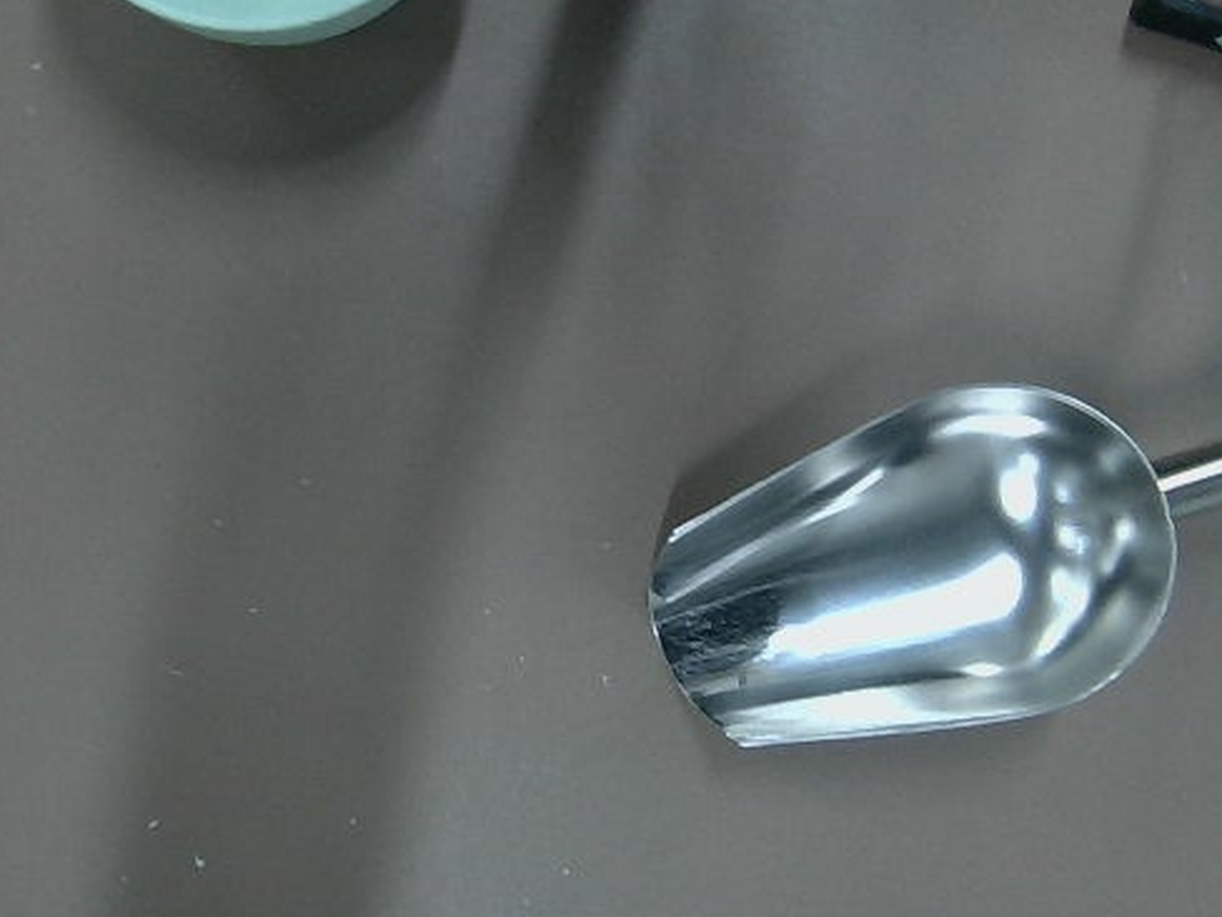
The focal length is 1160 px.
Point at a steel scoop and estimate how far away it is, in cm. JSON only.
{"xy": [962, 564], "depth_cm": 35.0}
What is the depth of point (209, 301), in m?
0.37
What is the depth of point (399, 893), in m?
0.38
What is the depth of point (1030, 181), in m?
0.37
